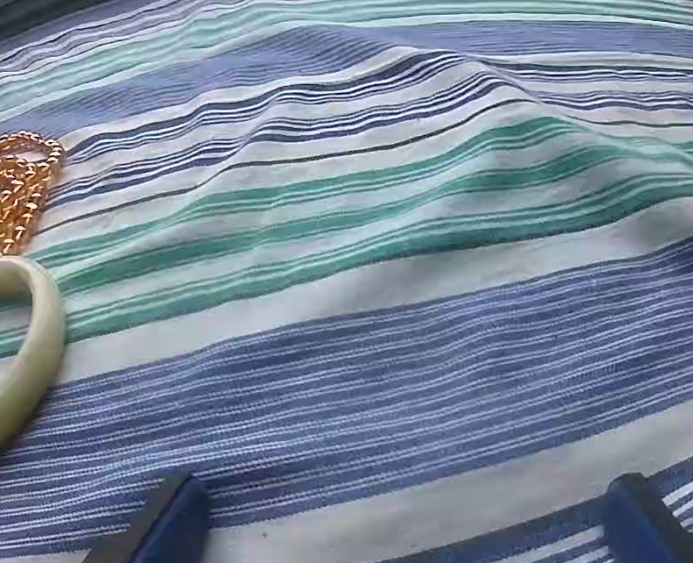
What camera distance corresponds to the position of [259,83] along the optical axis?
247 millimetres

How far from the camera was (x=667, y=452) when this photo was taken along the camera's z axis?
0.109 m

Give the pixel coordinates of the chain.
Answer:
(0, 206)

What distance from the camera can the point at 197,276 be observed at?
164 mm

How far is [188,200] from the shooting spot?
0.189m

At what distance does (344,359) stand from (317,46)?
0.195 m

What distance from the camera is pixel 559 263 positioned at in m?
0.153

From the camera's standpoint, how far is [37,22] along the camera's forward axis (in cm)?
41.7

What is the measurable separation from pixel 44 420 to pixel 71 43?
329 mm

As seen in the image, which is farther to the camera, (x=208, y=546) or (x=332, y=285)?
(x=332, y=285)

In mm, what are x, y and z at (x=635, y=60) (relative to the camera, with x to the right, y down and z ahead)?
(158, -129, 254)

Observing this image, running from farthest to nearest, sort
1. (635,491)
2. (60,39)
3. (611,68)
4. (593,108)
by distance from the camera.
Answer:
(60,39)
(611,68)
(593,108)
(635,491)

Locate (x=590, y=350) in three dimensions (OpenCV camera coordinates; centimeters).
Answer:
(6.4, 1.8, 13.1)

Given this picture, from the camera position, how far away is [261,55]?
0.272m

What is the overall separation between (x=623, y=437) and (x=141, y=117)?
239 mm

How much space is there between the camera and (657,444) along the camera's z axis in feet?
0.365

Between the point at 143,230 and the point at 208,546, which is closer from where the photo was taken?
the point at 208,546

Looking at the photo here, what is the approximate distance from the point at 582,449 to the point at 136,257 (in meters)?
0.145
